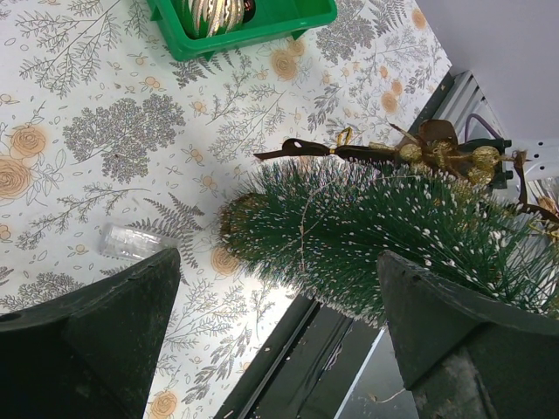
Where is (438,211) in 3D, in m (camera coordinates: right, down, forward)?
(0.082, -0.001, 0.176)

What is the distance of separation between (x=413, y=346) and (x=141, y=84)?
39.5 centimetres

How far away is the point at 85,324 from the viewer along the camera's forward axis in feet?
0.255

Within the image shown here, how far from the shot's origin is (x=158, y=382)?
37.1 centimetres

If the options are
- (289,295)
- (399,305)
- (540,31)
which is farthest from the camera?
(540,31)

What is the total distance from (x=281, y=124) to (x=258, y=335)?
0.289m

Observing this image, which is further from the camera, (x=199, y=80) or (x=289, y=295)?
(x=289, y=295)

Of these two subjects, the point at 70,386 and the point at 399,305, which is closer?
the point at 70,386

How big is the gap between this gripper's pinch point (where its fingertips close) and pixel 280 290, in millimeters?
322

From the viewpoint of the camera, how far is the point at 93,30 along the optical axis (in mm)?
366

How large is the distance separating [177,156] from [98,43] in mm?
146

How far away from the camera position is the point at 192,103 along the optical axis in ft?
1.370

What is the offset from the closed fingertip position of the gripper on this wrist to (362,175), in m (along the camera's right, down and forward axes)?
(0.053, -0.043, 0.064)

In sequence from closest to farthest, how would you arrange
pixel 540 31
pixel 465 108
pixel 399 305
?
pixel 399 305 < pixel 540 31 < pixel 465 108

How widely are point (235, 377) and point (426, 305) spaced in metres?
0.376

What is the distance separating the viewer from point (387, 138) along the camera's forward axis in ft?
1.954

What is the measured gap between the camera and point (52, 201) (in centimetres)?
33.5

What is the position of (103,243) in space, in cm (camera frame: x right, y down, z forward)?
(-18.4, 3.2, 35.2)

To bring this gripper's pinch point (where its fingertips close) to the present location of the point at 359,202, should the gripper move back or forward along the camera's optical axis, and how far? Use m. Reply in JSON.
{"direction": "forward", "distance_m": 0.055}

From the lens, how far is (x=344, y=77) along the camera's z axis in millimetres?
555

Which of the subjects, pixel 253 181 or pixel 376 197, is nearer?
pixel 376 197

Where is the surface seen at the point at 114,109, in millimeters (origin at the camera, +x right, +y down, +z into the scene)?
(-182, -113, 371)

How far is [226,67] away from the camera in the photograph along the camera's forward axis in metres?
0.446

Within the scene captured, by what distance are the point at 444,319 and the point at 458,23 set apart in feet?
2.636

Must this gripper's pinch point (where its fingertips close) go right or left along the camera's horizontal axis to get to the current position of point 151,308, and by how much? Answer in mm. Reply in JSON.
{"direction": "left", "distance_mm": 42}

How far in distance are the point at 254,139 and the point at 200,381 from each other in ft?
1.010

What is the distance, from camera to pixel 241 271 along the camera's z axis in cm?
43.2
